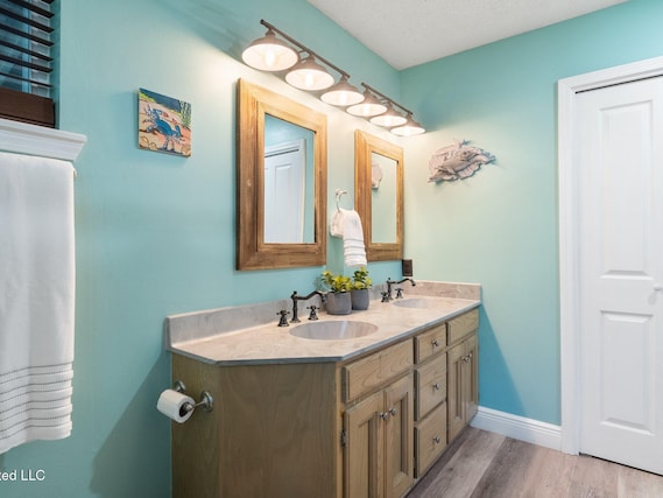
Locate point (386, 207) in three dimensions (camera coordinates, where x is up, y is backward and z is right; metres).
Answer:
(0.28, -2.61, 0.36)

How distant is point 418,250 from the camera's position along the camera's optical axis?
2.74 meters

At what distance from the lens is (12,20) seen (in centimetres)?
111

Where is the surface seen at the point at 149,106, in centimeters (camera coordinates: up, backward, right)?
(49, -133, -63)

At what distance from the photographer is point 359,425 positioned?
1376 mm

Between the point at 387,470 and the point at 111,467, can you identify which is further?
the point at 387,470

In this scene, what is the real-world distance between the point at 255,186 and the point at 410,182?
1.42 metres

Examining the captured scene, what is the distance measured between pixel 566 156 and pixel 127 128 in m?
2.18

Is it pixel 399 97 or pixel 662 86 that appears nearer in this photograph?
pixel 662 86

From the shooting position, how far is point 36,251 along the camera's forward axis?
1004 mm

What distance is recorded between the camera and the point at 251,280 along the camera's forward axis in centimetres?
170

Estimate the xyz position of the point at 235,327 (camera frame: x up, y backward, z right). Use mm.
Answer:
(-323, -1603, -397)

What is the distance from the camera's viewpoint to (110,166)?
1.24 m

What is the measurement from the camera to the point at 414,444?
5.78ft

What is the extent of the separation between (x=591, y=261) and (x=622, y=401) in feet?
2.44

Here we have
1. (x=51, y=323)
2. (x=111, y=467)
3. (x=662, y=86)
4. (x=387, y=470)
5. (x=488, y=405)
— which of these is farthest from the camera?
(x=488, y=405)

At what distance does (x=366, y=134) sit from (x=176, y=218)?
141 centimetres

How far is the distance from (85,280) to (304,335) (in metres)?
0.91

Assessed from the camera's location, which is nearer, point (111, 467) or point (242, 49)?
point (111, 467)

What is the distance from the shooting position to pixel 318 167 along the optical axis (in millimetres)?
2040

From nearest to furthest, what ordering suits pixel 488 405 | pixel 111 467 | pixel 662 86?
pixel 111 467
pixel 662 86
pixel 488 405

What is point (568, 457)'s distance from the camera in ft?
7.15

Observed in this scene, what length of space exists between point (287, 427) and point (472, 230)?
5.81ft
